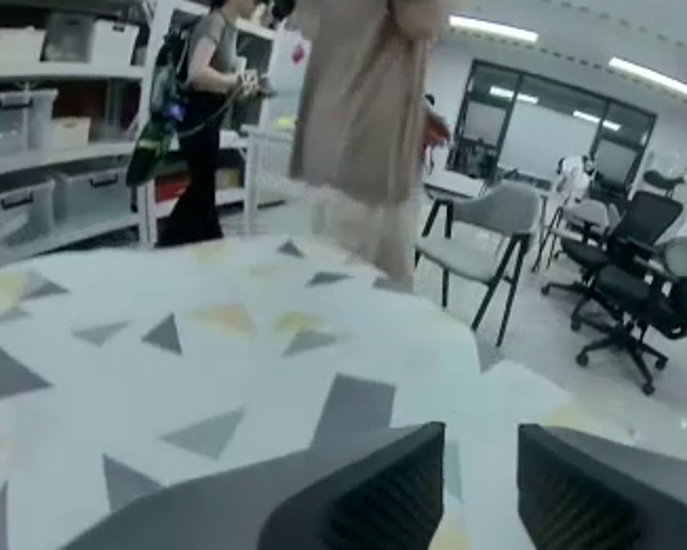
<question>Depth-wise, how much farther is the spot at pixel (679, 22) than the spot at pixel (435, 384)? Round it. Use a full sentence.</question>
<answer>The extra depth of the spot at pixel (679, 22) over the spot at pixel (435, 384) is 1.1 m.</answer>
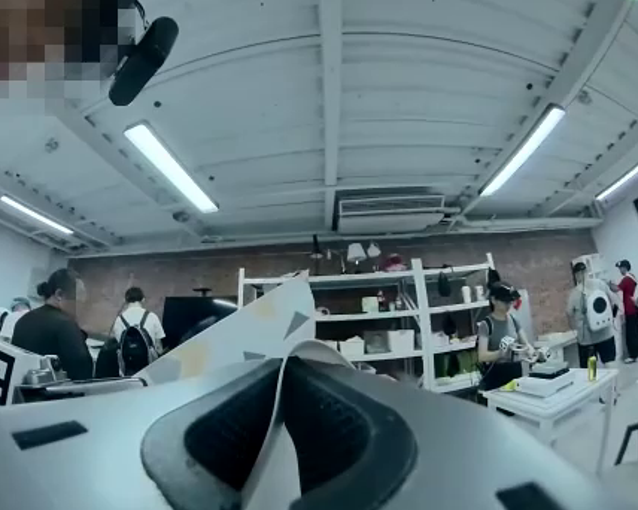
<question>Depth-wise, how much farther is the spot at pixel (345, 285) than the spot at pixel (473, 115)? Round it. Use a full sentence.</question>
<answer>The extra depth of the spot at pixel (345, 285) over the spot at pixel (473, 115) is 1.2 m.</answer>
